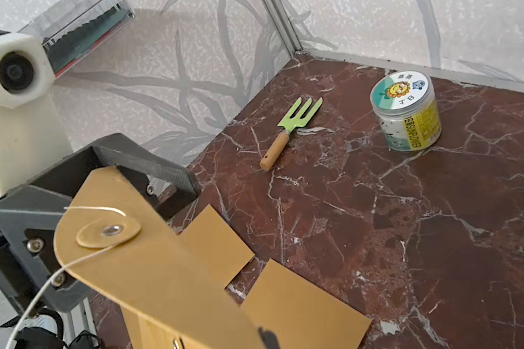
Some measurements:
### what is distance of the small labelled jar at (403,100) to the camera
Approximately 48.7 centimeters

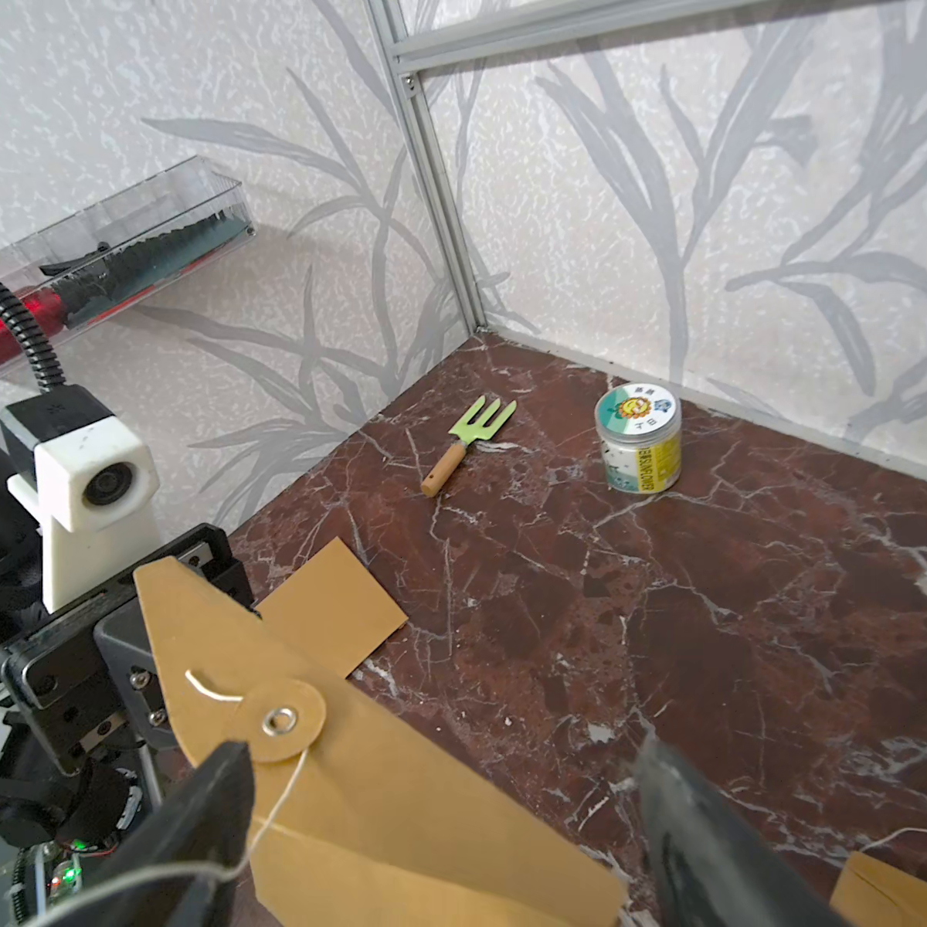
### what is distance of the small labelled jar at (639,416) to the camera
Approximately 53.6 centimeters

